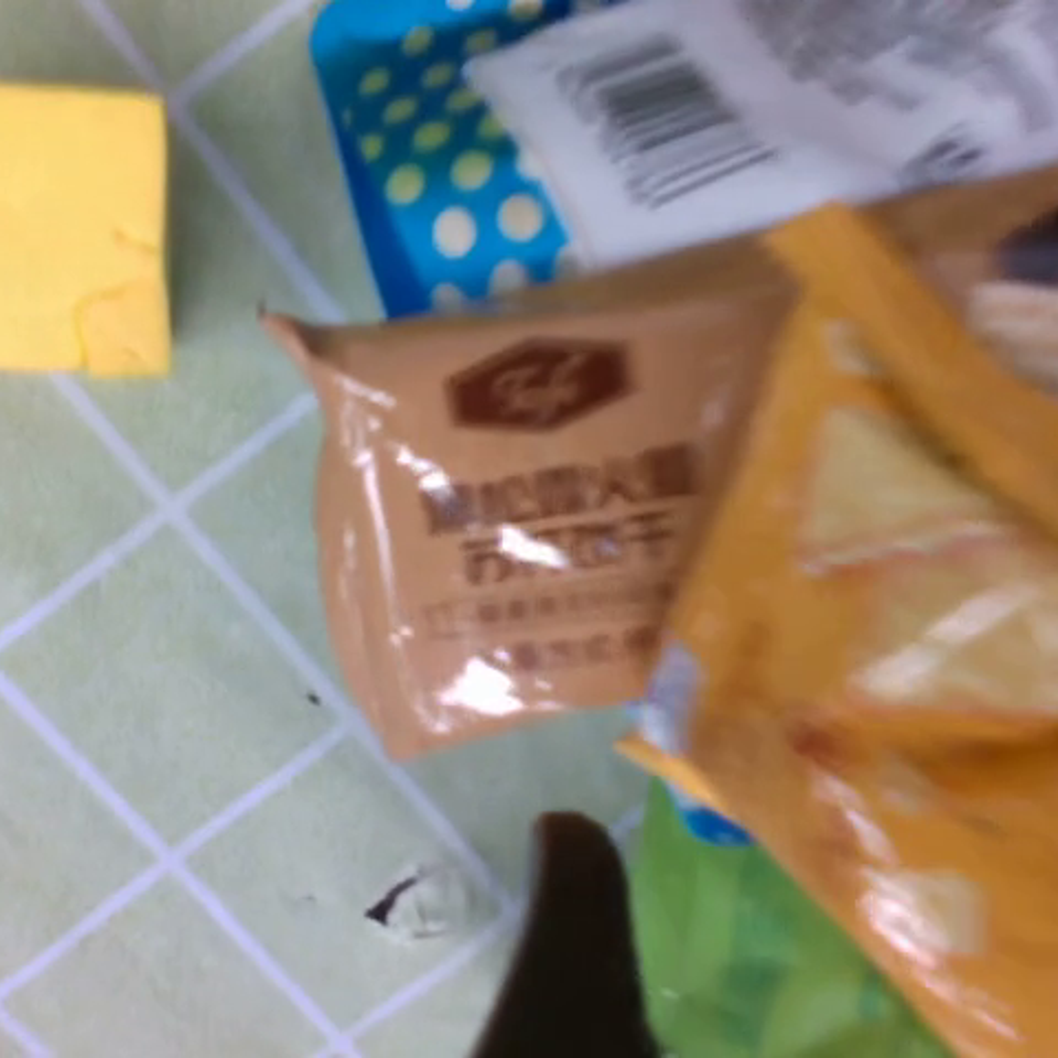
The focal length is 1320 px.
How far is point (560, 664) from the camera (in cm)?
16.0
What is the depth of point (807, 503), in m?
0.14
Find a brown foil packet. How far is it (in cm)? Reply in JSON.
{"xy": [519, 532], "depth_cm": 15.5}
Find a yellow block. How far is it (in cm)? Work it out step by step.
Pixel: (23, 223)
Edges: (25, 84), (25, 371)
Size in the image = 371 − 84 = 287 px
True size ≈ 3.5 cm
Depth = focal length × true size / size in the image = 1320 × 3.5 / 287 = 16.1 cm
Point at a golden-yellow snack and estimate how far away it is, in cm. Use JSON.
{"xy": [893, 640], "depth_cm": 12.5}
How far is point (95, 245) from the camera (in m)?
0.17
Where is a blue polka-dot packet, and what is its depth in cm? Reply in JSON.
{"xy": [433, 133], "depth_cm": 18.0}
